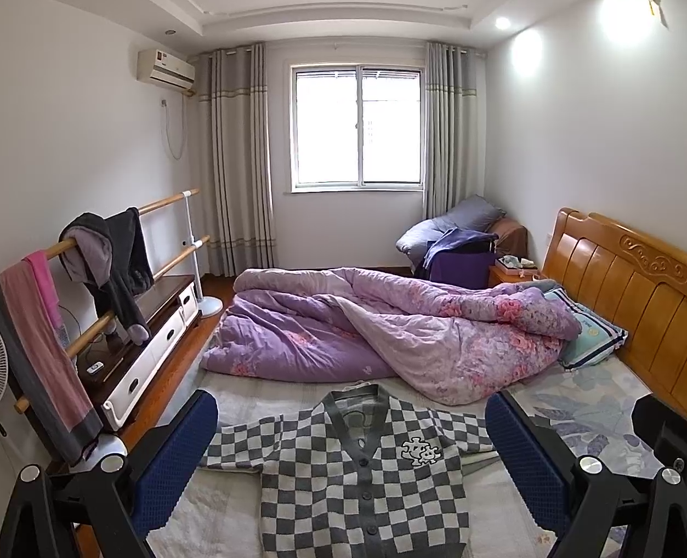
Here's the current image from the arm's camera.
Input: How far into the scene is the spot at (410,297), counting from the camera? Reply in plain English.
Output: Somewhere near 1.55 m.
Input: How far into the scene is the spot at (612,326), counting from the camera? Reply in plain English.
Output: Somewhere near 1.19 m.
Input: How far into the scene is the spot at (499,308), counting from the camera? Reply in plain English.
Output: Somewhere near 1.14 m.
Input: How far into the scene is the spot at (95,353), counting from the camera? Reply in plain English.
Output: Somewhere near 1.44 m.
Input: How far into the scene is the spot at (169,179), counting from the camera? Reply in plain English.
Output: Somewhere near 2.66 m.
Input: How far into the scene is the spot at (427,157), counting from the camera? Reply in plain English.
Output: Somewhere near 3.13 m.
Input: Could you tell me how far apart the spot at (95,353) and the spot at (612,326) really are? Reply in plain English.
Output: Approximately 2.65 m.
